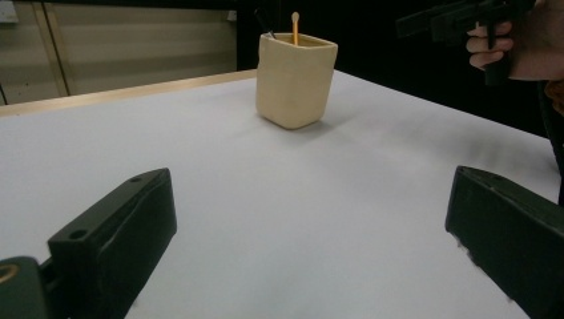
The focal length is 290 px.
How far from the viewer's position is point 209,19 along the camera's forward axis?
1.634 meters

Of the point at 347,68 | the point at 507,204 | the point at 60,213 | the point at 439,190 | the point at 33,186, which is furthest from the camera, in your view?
the point at 347,68

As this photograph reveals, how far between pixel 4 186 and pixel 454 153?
496 mm

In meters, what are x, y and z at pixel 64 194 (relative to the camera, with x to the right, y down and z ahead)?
(-0.183, 0.029, 0.240)

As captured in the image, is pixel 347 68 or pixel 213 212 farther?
pixel 347 68

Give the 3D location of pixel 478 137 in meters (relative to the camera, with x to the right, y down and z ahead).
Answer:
(0.311, -0.036, 0.456)

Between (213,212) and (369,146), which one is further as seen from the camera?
(369,146)

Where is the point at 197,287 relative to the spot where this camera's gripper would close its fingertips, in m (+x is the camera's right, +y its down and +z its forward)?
(-0.064, 0.075, 0.071)

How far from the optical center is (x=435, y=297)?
200 mm

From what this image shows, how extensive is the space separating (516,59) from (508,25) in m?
0.047

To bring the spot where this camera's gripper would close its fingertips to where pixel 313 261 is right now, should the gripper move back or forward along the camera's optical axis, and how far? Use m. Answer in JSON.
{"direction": "forward", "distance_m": 0.100}

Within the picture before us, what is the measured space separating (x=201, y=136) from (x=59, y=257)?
306mm

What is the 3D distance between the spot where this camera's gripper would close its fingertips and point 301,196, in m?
0.167

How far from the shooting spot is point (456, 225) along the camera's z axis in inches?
3.29

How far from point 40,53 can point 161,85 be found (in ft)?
3.308

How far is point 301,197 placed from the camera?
27.7cm

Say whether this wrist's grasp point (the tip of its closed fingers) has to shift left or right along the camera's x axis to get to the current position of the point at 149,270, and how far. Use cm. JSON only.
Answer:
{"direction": "left", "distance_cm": 4.5}

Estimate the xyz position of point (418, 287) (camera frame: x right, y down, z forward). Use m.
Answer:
(0.097, 0.091, 0.205)

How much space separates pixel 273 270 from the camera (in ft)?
0.665

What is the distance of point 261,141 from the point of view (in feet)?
1.182

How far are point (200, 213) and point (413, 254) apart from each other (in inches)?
6.97

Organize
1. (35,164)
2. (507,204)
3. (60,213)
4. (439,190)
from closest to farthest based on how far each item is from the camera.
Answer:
(507,204) < (60,213) < (35,164) < (439,190)

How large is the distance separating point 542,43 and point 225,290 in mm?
424

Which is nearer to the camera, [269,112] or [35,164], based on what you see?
[35,164]

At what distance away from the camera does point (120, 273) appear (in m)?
0.064

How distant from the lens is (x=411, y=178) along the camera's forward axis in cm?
32.9

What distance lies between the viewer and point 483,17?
305 mm
